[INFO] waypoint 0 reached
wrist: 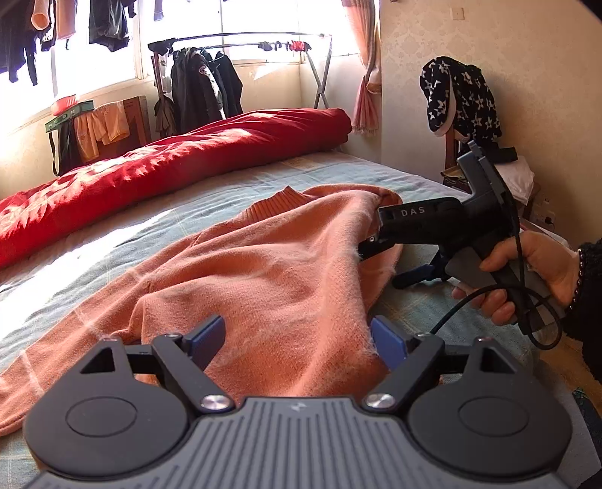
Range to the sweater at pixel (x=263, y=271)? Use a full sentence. Looking through the camera, the sweater at pixel (x=263, y=271) is about 28.1 centimeters away.
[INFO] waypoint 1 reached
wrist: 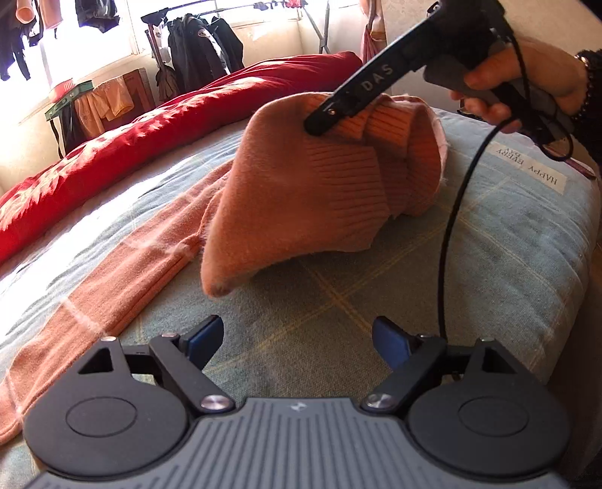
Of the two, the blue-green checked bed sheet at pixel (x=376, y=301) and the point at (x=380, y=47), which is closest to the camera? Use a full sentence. Of the point at (x=380, y=47) and the blue-green checked bed sheet at pixel (x=376, y=301), the one nearer the lens is the blue-green checked bed sheet at pixel (x=376, y=301).
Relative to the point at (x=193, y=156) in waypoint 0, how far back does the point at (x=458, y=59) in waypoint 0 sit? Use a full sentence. With the point at (x=193, y=156) in waypoint 0 set to zero depth, the point at (x=458, y=59) in waypoint 0 sits at 42.6 centimeters.
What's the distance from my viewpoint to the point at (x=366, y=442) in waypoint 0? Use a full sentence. The point at (x=366, y=442) in waypoint 0 lies at roughly 4.5 centimeters from the camera.
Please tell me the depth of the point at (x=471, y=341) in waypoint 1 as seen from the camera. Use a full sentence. The distance between the camera and the point at (x=471, y=341) in waypoint 1 comes out to 15.8 centimeters.
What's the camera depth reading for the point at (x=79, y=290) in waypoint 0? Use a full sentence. By my estimate, the point at (x=79, y=290) in waypoint 0 is 35.4 centimeters from the camera.
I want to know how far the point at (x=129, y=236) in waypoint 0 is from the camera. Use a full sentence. The z-distance from the camera to the point at (x=129, y=236) in waypoint 0 is 49.7 centimeters.
